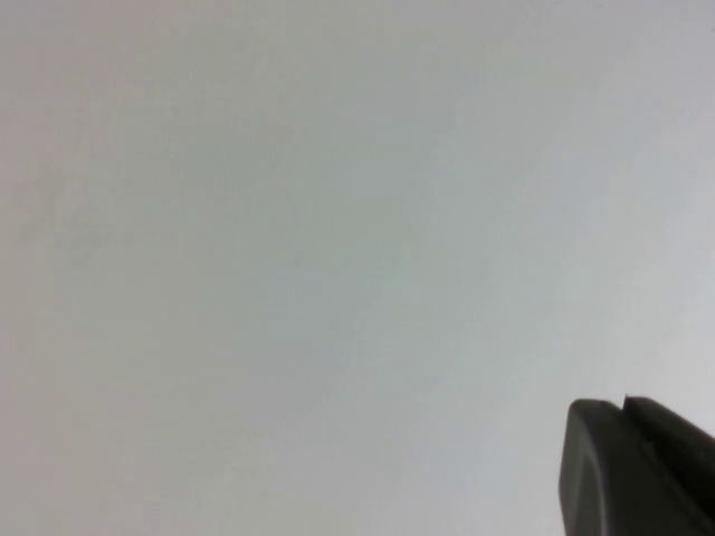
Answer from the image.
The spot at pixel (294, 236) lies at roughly 15 inches from the camera.
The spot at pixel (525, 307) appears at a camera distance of 16 inches.
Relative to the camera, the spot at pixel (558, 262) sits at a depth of 16 inches.
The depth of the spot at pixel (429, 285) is 16 inches.
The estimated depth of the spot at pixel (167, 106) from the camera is 14 inches.
